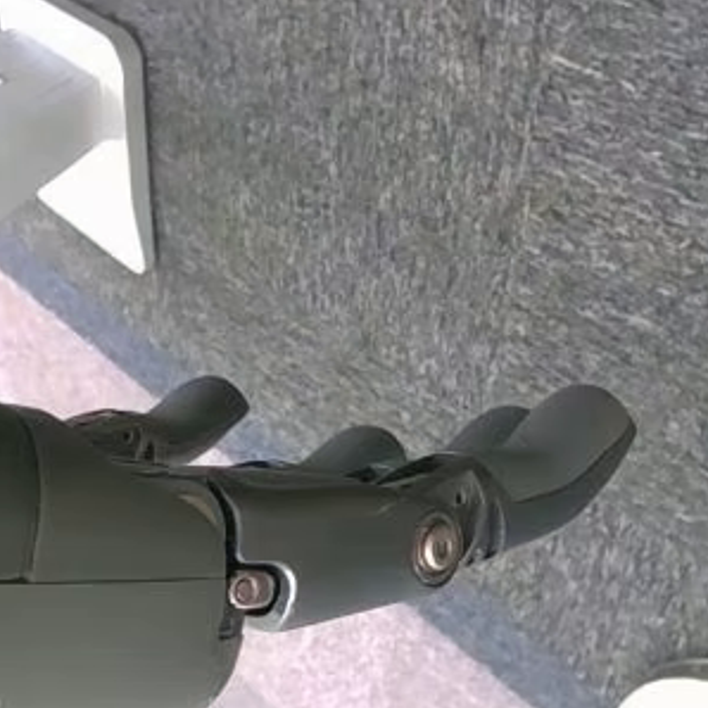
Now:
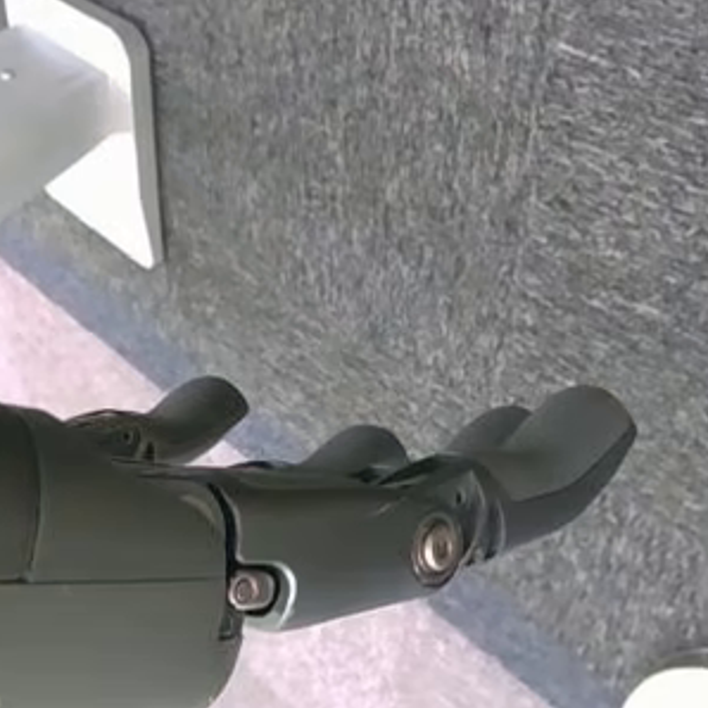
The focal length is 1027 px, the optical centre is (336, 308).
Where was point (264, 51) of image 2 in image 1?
[258, 58]
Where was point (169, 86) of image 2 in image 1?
[162, 92]
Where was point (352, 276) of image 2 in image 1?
[344, 285]
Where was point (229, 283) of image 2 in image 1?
[220, 290]
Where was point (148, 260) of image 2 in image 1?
[139, 265]
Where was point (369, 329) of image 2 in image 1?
[361, 337]
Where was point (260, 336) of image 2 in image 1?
[251, 343]
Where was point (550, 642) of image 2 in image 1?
[540, 651]
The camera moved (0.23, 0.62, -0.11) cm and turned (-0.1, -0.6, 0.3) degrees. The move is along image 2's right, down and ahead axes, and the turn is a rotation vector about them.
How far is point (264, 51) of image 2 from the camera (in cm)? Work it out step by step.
Match in image 1: (258, 58)
Lens distortion: small
Corrected for the turn = (258, 58) rotated by (0.1, 0.6, -0.3) degrees = (267, 57)
Parallax in y = 57 - 51 = 6 px, too small to triangulate
Estimated depth ≈ 98.7 cm
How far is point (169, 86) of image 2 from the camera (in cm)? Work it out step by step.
Match in image 1: (162, 92)
Lens distortion: small
Corrected for the turn = (162, 92) rotated by (0.1, 0.6, -0.3) degrees = (172, 91)
Parallax in y = 91 - 86 = 5 px, too small to triangulate
Estimated depth ≈ 114.2 cm
